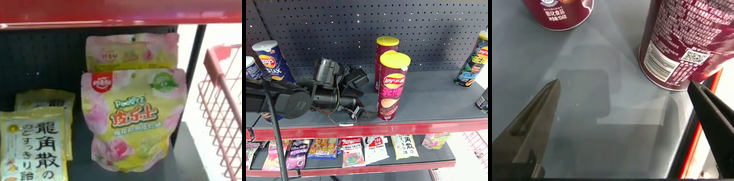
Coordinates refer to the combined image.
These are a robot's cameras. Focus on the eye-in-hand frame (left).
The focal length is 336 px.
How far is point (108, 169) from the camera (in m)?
0.65
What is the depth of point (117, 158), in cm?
61.1
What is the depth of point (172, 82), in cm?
53.8
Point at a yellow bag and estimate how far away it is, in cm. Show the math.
Location: (36, 149)
Endpoints: (0, 152), (64, 148)
Size in the image = √((64 − 0)² + (152 − 148)²) = 64 px
True size ≈ 12.1 cm
Distance from the camera = focal length × true size / size in the image = 336 × 12.1 / 64 = 63.5 cm
